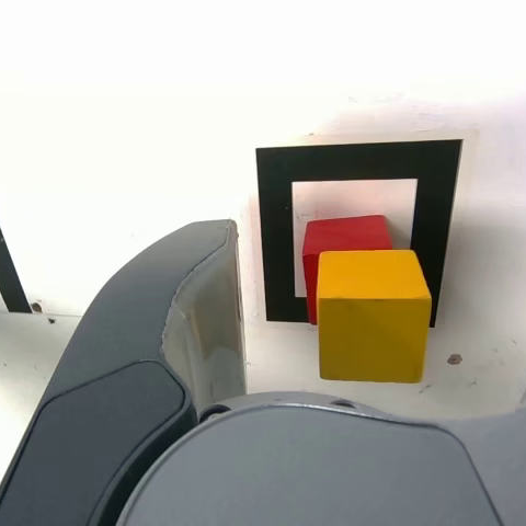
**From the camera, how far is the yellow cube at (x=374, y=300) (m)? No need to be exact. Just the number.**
0.16

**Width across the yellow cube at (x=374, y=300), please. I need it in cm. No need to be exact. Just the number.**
4

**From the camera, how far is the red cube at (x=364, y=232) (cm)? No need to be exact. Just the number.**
21

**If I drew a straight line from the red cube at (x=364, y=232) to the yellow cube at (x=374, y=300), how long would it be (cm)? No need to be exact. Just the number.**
6

